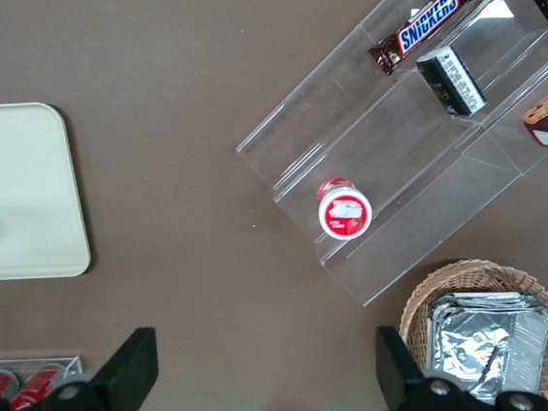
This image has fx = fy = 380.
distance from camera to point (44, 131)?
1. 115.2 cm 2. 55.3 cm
2.
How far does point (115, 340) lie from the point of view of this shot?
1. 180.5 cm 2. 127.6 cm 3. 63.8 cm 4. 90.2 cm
3.
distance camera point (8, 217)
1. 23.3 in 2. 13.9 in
1.
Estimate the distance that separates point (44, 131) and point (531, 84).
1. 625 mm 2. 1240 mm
1.
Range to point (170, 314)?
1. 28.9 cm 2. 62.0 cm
2.
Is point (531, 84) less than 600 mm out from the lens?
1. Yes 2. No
1.
